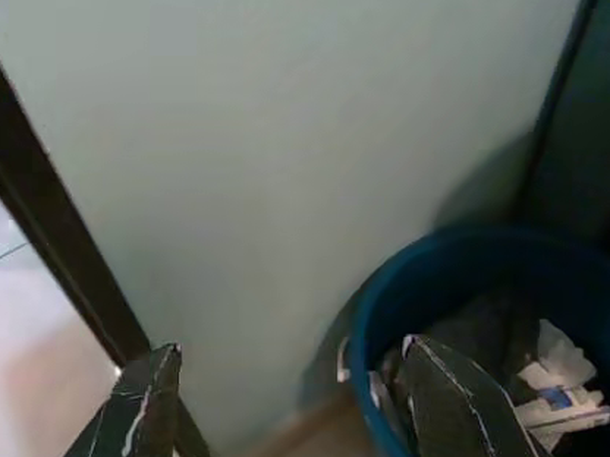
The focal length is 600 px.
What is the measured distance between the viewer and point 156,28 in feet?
0.94

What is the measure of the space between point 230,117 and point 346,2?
0.305 feet

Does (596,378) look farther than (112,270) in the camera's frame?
Yes

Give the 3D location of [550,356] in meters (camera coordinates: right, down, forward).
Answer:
(0.258, 0.137, 0.654)

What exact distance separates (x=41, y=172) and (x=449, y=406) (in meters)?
0.26

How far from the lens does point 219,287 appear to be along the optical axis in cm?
46.5

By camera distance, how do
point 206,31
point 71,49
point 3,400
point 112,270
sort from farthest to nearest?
point 3,400 → point 112,270 → point 206,31 → point 71,49

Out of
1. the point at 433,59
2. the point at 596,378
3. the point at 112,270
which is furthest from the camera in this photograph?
the point at 596,378

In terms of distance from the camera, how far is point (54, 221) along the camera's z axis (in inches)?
12.73

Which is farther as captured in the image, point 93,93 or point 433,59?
point 433,59

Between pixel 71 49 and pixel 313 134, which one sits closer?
pixel 71 49

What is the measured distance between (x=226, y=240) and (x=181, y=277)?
4.2cm

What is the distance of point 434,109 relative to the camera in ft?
1.61

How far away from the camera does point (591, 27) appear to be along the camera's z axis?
20.56 inches

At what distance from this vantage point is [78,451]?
0.07 metres

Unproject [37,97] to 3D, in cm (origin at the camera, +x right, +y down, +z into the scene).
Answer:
(-12.2, -6.0, 26.8)

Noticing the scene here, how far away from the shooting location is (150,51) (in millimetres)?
291

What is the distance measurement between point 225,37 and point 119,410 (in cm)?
26.6

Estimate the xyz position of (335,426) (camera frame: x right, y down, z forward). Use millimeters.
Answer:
(40, 268, 802)

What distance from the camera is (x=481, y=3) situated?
439mm

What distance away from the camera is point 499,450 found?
7.9 cm

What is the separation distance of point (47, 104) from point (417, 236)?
0.43 m

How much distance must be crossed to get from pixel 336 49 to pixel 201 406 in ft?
1.22
